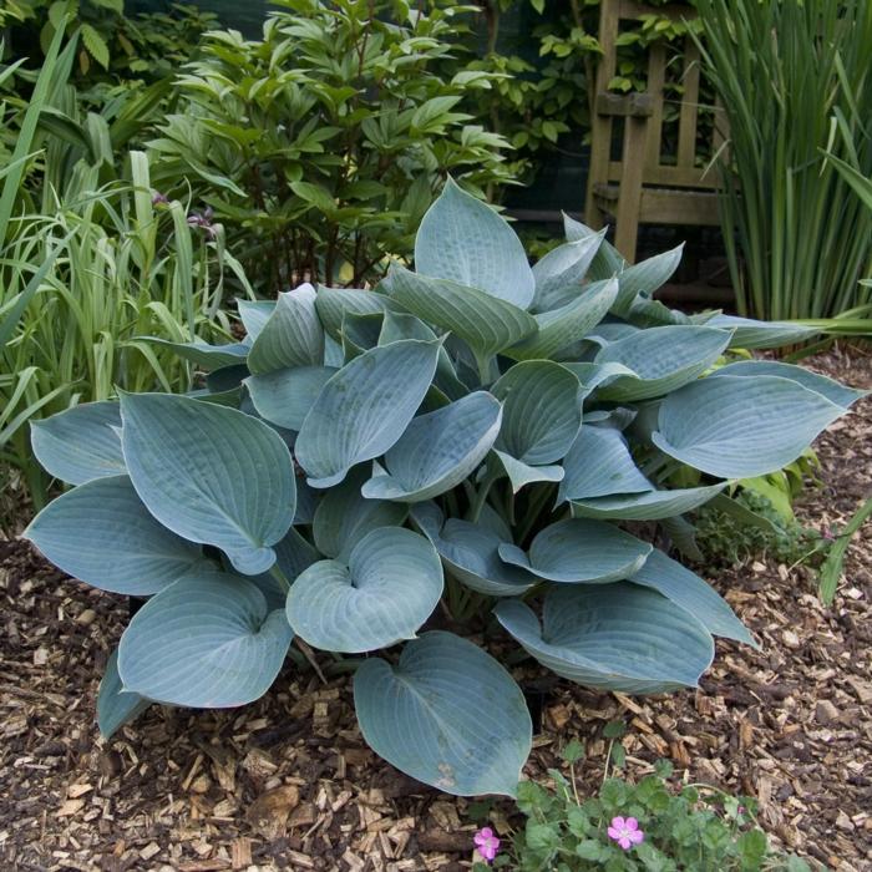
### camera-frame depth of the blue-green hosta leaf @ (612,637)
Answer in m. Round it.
1.7

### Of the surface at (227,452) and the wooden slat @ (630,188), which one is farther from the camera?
wooden slat @ (630,188)

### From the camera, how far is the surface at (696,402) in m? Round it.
1.8

